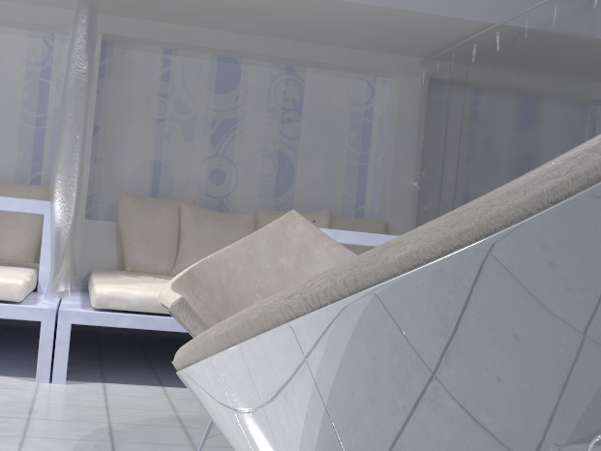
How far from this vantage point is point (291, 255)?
2.91 metres

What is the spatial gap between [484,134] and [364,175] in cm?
129

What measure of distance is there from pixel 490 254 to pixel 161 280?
349 centimetres

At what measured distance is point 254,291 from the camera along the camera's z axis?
9.16 ft

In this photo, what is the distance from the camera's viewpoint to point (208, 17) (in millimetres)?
5280

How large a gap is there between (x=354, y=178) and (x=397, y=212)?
389 millimetres

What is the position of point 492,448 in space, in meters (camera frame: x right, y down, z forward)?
(0.17, 0.20, 0.78)

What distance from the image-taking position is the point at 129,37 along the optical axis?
17.8ft

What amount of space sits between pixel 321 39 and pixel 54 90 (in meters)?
1.76

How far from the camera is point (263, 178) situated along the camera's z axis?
584 centimetres

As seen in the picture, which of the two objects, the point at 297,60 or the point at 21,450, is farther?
the point at 297,60

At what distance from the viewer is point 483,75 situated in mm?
4980

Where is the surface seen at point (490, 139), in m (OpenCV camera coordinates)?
(1.04, -0.47, 4.83)

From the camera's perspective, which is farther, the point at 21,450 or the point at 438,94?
the point at 438,94

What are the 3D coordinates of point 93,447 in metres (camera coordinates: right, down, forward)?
(-0.59, 0.64, 2.40)

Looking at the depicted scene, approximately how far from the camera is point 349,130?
19.7 ft

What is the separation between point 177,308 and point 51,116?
362 centimetres

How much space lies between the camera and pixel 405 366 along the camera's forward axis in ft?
2.51

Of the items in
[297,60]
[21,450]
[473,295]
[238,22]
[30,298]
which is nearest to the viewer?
[473,295]

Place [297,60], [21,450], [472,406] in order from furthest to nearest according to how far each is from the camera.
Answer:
[297,60], [21,450], [472,406]

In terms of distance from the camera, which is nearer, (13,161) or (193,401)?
(193,401)

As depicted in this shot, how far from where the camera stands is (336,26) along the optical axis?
527 centimetres

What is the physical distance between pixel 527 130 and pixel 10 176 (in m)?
3.17
